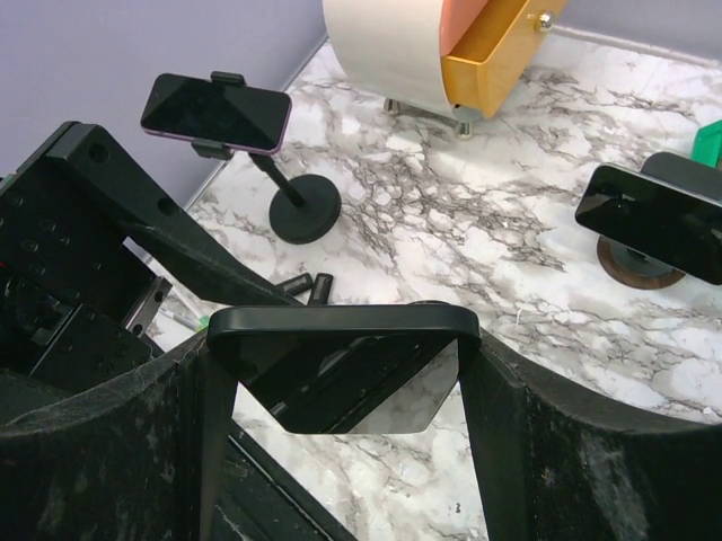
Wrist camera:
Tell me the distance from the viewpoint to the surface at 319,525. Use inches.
I'd estimate 19.4 inches.
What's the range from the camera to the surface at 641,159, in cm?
Somewhere near 53.0 centimetres.
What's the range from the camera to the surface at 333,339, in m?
Maybe 0.111 metres.
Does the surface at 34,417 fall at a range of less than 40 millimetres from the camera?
No
